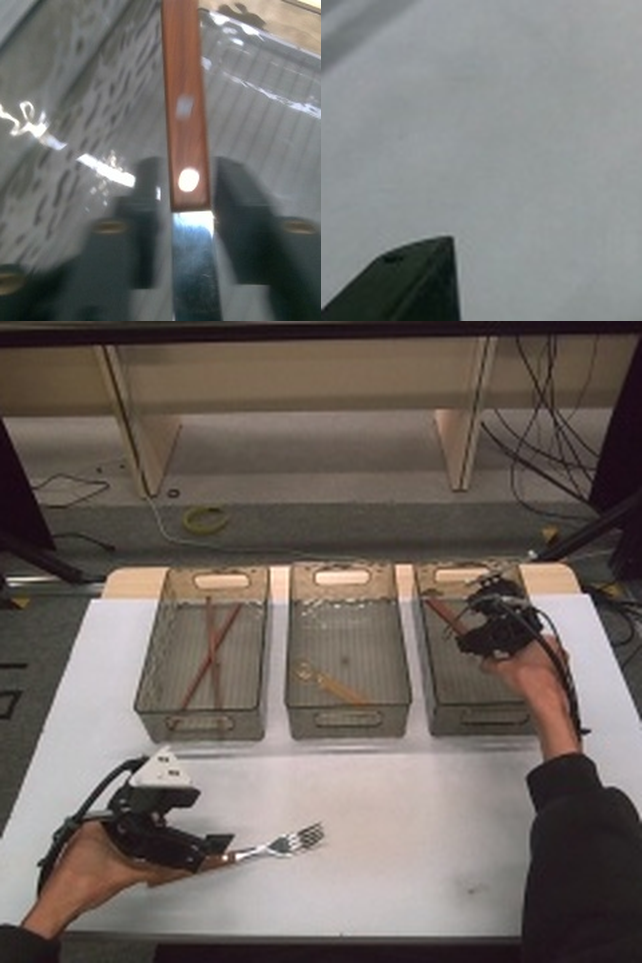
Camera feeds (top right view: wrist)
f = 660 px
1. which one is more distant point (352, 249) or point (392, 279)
As for point (352, 249) and point (392, 279), the farther away is point (352, 249).
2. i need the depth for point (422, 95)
Looking through the camera, point (422, 95) is about 16.2 cm away.
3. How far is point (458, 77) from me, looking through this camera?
The camera sees point (458, 77) at a depth of 16.4 cm.
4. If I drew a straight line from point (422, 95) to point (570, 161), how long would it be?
Point (570, 161) lies at a distance from point (422, 95) of about 3.8 cm.
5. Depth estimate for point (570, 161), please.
Looking through the camera, point (570, 161) is about 15.0 cm away.
